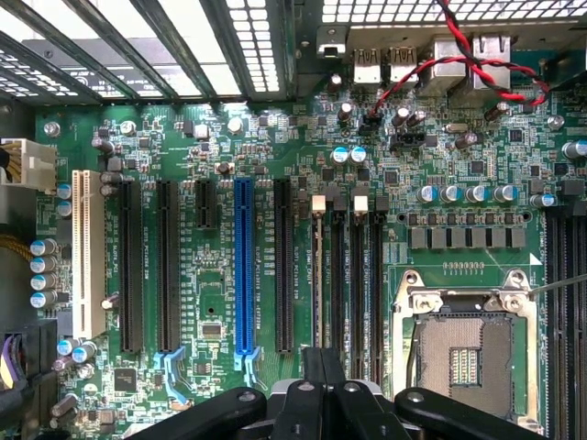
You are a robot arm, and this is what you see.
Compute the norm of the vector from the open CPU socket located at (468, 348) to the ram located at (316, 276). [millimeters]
about 89 mm
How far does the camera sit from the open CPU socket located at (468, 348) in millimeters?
about 191 mm
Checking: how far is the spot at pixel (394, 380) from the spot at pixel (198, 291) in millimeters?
about 115 mm
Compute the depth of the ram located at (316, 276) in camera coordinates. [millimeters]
about 192 mm
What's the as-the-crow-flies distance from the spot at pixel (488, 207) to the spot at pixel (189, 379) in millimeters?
about 185 mm
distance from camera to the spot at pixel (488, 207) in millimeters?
about 191 mm
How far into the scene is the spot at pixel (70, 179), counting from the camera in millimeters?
about 195 mm
